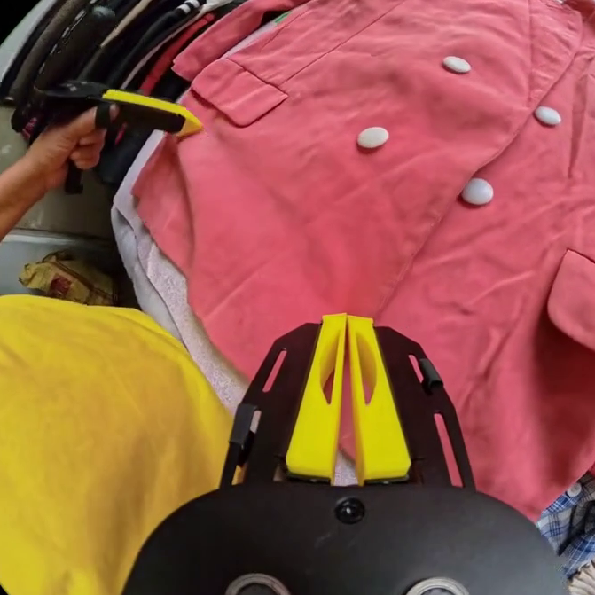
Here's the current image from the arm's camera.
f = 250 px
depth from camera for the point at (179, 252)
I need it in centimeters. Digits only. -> 22.1
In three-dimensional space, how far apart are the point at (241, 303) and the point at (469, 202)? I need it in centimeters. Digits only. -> 16.5
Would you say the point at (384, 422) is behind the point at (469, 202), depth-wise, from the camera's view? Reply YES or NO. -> NO.
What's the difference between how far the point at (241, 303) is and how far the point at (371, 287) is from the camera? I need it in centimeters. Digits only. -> 4.4
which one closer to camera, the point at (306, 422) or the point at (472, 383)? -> point at (306, 422)
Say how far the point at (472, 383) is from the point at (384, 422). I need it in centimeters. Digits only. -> 8.4
